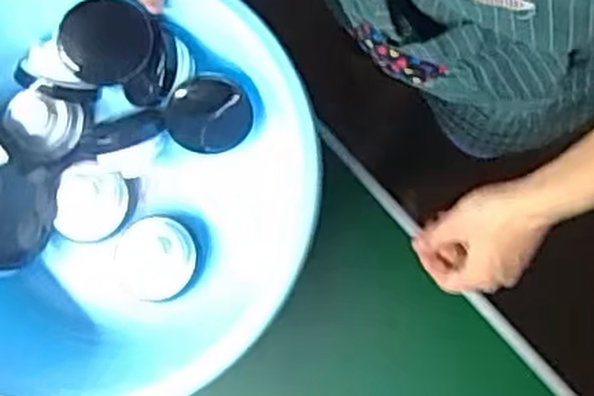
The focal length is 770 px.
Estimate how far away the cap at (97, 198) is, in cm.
70.8
